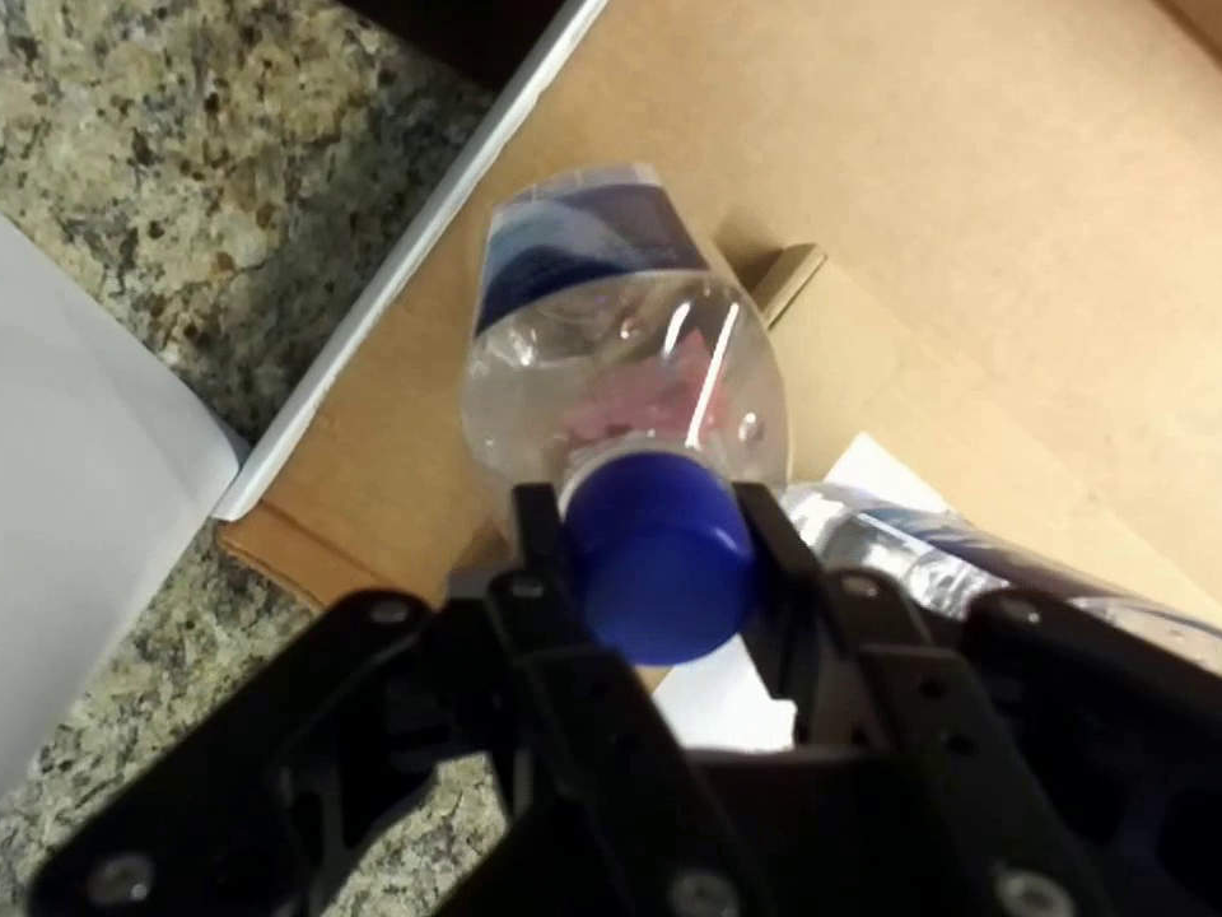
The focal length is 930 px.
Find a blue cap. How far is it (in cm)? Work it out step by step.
Pixel: (656, 536)
Opposite edges: (628, 455), (689, 658)
Size in the image = sqrt((689 - 628)**2 + (658 - 455)**2) = 212 px
True size ~ 3.4 cm
Depth = focal length * true size / size in the image = 930 * 3.4 / 212 = 14.9 cm
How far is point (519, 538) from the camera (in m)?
0.150
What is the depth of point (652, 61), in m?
0.289
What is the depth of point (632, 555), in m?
0.142
